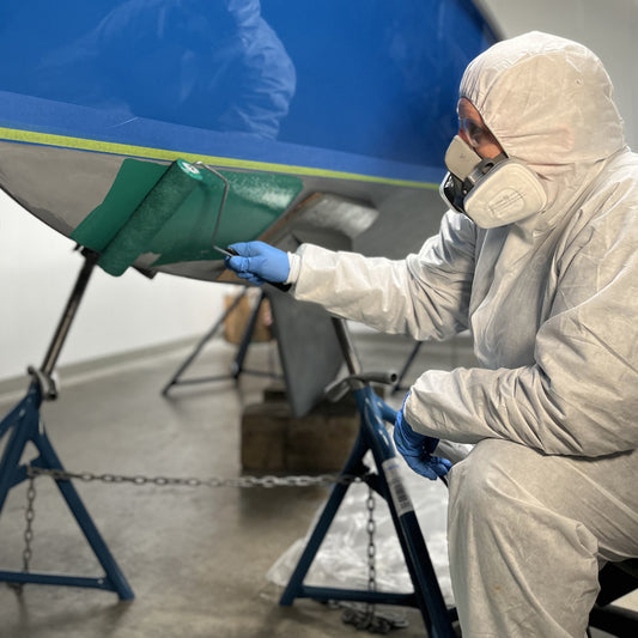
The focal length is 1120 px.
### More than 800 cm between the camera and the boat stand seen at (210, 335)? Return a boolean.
false

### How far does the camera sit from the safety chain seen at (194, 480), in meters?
2.460 m

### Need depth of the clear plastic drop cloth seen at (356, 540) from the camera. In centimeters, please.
279.6 cm

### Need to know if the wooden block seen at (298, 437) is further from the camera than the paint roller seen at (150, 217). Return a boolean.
true

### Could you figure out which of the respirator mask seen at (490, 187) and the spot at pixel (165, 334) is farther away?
the spot at pixel (165, 334)

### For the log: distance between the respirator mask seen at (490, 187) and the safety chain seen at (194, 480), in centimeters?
97.2 cm

